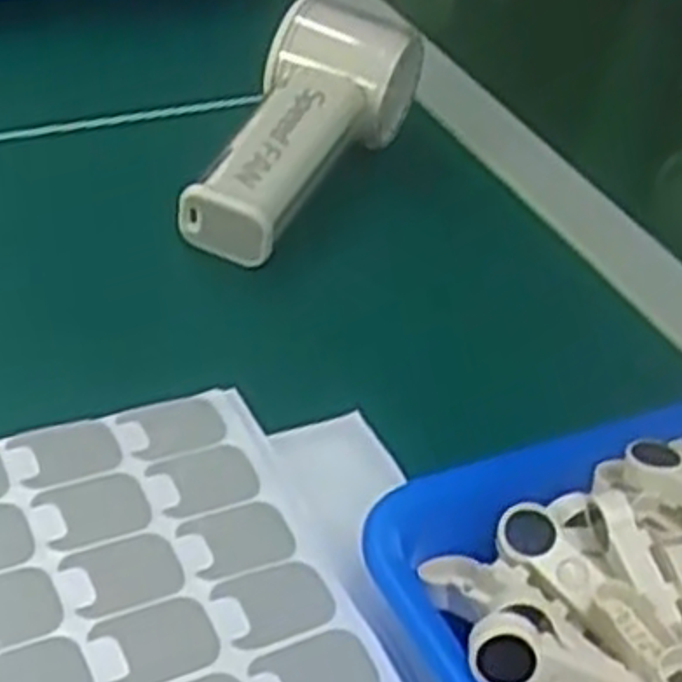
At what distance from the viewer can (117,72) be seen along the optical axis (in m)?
0.591

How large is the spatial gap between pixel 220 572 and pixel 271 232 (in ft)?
0.526

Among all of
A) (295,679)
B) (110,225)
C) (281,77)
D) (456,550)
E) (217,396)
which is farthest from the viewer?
(110,225)

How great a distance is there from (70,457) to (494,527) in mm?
137

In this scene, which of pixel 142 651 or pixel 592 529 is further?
pixel 592 529

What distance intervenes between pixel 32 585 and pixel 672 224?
0.418m

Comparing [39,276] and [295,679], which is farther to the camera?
[39,276]

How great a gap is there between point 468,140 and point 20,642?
31.7 cm

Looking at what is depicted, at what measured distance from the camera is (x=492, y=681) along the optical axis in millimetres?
320

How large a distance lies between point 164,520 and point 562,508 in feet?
0.410

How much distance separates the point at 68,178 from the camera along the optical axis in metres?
0.571

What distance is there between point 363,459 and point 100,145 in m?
0.235

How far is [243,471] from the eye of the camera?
39.7cm

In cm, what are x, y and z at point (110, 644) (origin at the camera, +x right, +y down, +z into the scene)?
(-6.5, 8.6, 34.2)

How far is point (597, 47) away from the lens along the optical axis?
1.040m

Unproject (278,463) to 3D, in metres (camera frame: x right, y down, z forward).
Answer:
(-0.021, 0.041, 0.409)

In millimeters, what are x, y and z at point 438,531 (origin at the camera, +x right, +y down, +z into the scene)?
(30, 59, 375)

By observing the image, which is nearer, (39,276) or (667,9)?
(39,276)

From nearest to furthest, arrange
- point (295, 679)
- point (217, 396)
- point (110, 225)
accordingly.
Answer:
point (295, 679) → point (217, 396) → point (110, 225)

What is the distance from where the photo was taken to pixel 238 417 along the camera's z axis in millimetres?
425

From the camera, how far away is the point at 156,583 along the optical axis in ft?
1.176

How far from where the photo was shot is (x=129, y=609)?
0.352 meters

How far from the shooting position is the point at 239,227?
0.477 metres
